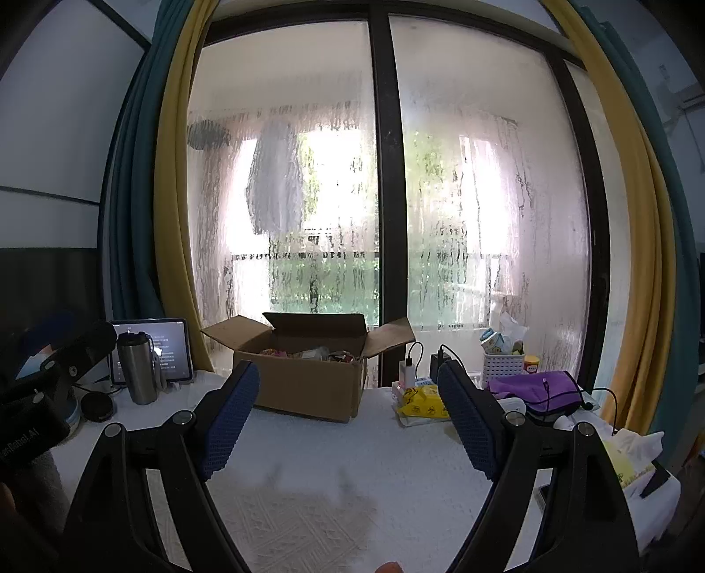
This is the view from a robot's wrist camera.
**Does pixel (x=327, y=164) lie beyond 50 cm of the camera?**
Yes

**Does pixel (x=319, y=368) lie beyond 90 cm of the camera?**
No

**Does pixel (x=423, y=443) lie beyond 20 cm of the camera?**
Yes

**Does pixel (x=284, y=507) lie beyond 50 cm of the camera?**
No

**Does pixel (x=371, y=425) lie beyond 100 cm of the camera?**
No

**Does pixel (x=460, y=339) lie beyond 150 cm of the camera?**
No

